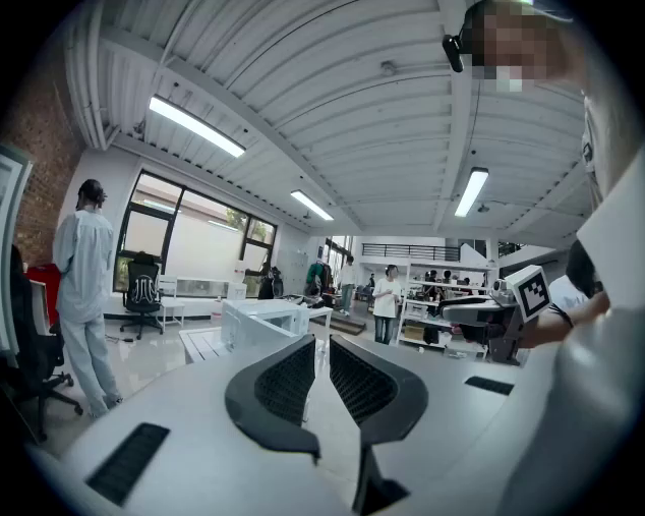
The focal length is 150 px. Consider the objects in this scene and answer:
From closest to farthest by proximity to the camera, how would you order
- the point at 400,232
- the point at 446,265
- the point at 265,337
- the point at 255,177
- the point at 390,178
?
the point at 265,337 < the point at 390,178 < the point at 255,177 < the point at 446,265 < the point at 400,232

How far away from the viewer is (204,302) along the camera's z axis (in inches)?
96.27

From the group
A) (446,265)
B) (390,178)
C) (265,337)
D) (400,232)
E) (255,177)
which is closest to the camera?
(265,337)

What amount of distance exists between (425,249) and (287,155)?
20.617ft

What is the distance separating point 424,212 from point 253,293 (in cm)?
477.8

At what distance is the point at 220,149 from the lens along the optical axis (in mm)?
1824

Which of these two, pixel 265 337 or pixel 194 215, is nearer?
pixel 265 337

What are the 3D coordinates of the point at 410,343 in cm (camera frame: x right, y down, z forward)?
(196.4, 190.8, 288.4)

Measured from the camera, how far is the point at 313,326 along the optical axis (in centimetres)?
353.5

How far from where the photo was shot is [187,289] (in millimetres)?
2601

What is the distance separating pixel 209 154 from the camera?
1.91 m

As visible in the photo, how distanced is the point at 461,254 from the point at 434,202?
6.06m

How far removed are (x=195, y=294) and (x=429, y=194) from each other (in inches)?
200.19

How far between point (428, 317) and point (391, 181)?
2891 mm

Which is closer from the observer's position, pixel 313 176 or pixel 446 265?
pixel 313 176

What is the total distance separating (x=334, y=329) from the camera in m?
3.53

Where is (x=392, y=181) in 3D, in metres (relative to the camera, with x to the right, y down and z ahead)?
(1.134, -1.251, 2.235)

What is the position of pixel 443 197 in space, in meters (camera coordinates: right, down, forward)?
(1.977, -0.995, 2.052)

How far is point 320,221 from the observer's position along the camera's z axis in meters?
4.65

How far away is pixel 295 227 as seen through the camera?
484.0cm

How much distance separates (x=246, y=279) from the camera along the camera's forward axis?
12.675 ft

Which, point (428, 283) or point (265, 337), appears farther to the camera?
point (428, 283)

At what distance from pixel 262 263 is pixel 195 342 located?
3.79 m
